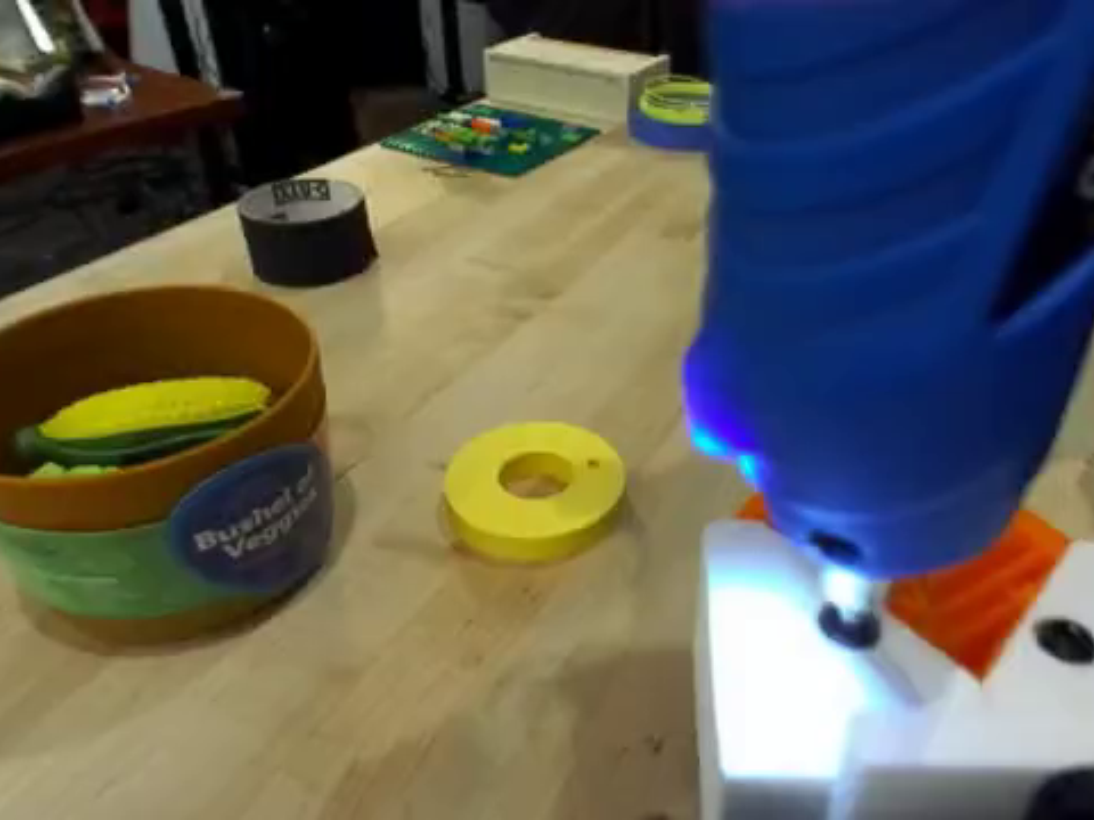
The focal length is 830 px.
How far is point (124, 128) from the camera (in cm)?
118.0
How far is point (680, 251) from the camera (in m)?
0.664
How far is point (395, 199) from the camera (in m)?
0.719
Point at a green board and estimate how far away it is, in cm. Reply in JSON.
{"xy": [548, 137], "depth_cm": 85.0}
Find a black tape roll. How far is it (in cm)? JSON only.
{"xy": [304, 215], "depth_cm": 59.1}
